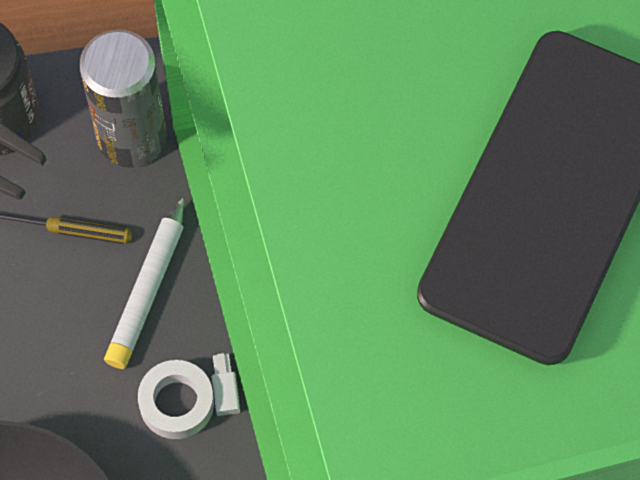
Give me the depth of the can at pixel [124, 97].
1.50 m

How far is the plug at pixel [224, 386] from where the picture was taken?
1.54 m

How far away does the marker at pixel [145, 288] sit from the point where this was shot?
1.57 m

Give me the range from the camera to point [233, 276].
1.58 m

How far does the camera sit from point [621, 288]?
0.96 m

